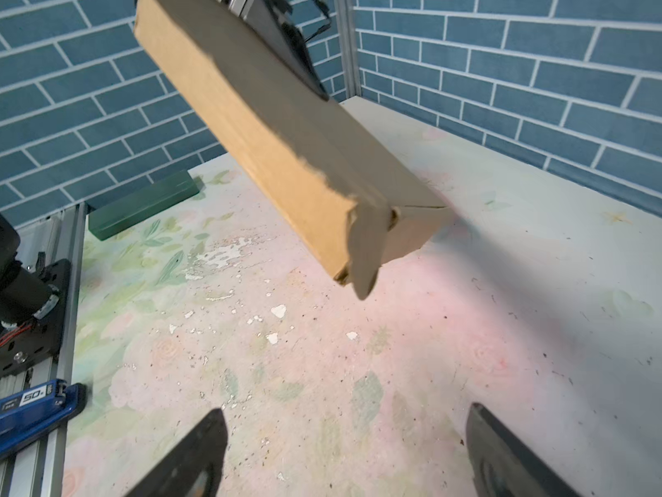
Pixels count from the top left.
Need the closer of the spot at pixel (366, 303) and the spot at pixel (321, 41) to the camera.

The spot at pixel (366, 303)

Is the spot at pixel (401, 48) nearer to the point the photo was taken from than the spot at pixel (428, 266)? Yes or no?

No

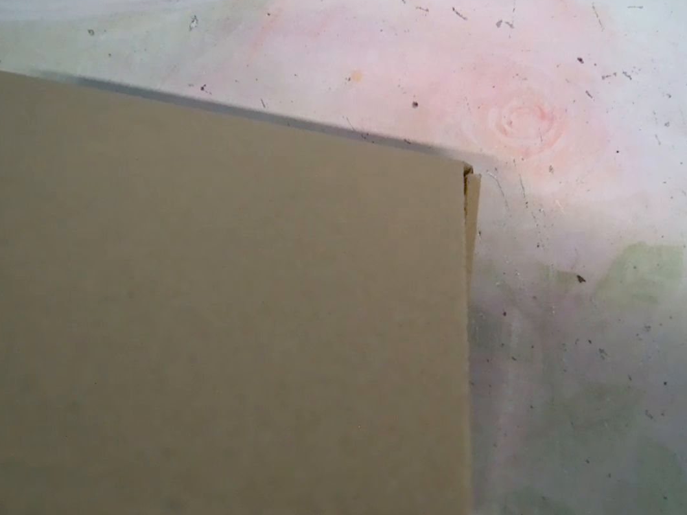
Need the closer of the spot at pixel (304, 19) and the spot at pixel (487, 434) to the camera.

The spot at pixel (487, 434)

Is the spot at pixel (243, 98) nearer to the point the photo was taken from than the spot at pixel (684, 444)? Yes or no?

No

